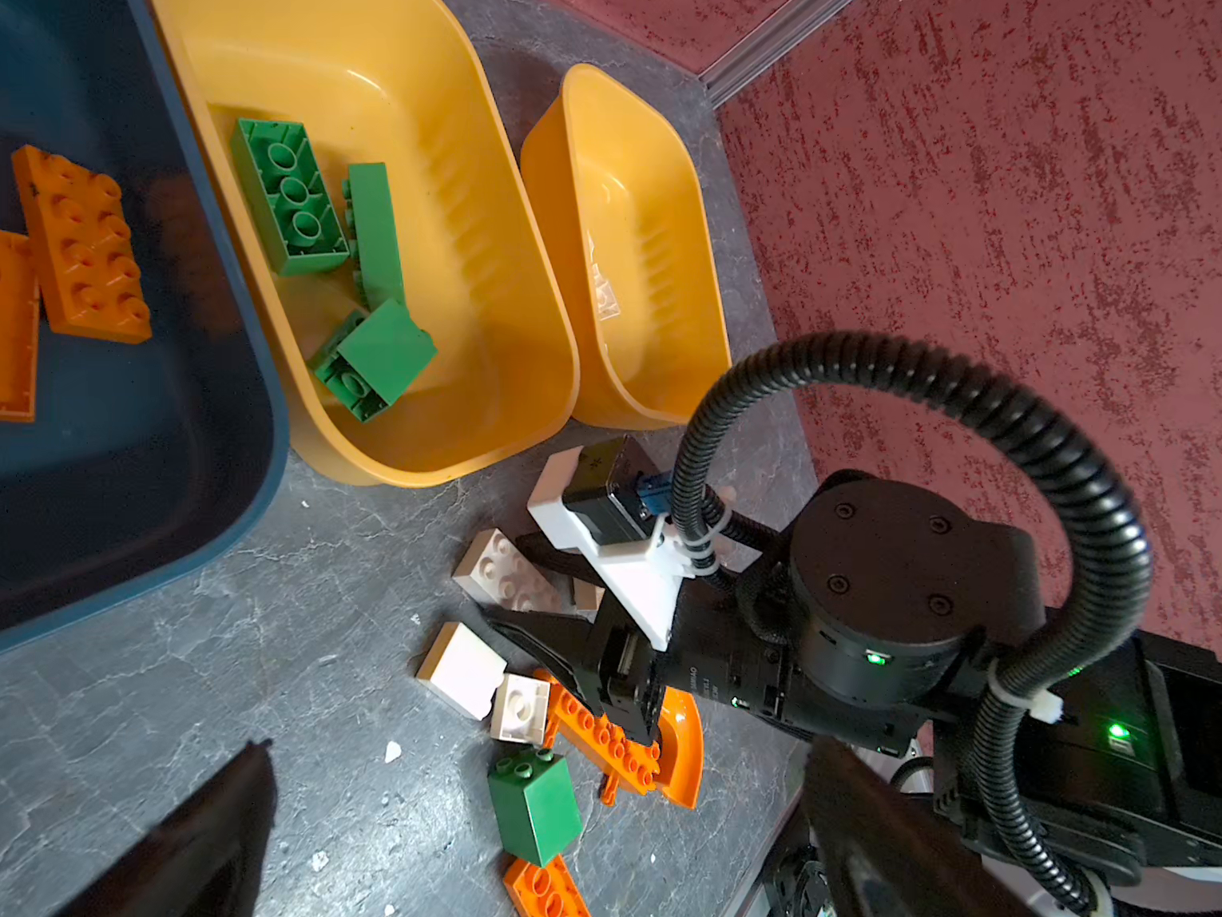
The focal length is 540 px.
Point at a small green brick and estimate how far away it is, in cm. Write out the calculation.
Position in the image: (373, 358)
Edges: (335, 396), (411, 319)
Apparent size = sqrt((411 - 335)^2 + (396 - 319)^2) = 108 px
True size: about 4.9 cm
Depth = focal length * true size / apparent size = 540 * 4.9 / 108 = 24.5 cm
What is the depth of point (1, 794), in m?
0.18
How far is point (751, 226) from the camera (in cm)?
73.9
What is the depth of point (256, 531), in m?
0.24
